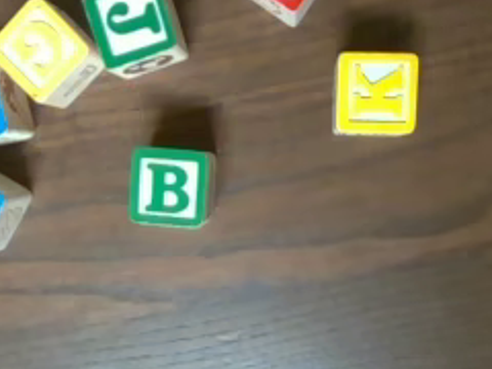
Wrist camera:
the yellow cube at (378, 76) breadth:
3.1 cm
